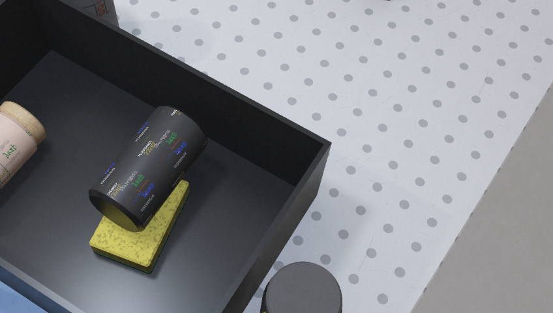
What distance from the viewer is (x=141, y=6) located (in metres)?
0.853

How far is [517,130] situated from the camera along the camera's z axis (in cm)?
79.9

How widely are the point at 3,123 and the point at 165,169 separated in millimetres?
186

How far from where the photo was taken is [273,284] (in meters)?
0.560

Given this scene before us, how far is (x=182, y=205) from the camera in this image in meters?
0.711

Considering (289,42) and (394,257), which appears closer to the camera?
(394,257)

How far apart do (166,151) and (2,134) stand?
0.179 meters

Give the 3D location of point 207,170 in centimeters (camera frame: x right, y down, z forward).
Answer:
(-7.8, 1.6, 73.9)

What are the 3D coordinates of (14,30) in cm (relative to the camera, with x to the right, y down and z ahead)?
(-29.1, -14.0, 72.4)

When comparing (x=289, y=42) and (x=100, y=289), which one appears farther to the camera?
(x=289, y=42)

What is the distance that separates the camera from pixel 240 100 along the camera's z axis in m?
0.650

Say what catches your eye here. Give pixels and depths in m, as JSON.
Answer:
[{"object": "can", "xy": [149, 168], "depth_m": 0.634}]

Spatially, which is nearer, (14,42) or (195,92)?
(195,92)

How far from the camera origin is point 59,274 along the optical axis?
671mm

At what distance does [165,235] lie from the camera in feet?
2.237

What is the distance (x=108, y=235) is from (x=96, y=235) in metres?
0.012

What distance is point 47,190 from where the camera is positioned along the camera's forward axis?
0.714 m

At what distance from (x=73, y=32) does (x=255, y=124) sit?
0.242 m
